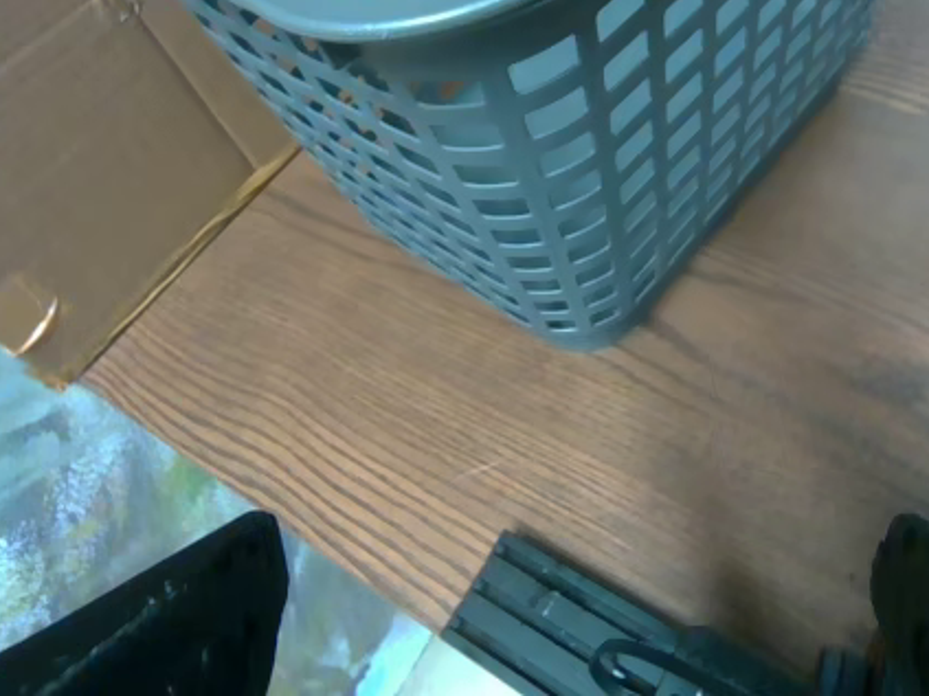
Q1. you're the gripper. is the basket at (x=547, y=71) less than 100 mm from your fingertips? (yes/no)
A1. No.

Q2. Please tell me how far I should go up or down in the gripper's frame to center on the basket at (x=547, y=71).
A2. Up 36 mm.

